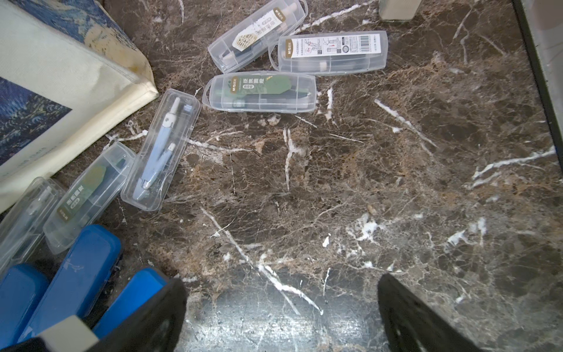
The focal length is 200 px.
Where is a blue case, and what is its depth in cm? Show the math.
Position in the image: (85, 270)
Endpoints: (52, 279), (94, 303)
Span in the image = √((94 − 52)² + (303 − 279)²) = 48 px
Actual span ≈ 5.2 cm
Depth = focal length × actual span ÷ span in the image = 200 × 5.2 ÷ 48 = 21.7 cm
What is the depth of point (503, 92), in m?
0.225
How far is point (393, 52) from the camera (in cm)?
24.4
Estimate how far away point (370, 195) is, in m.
0.220
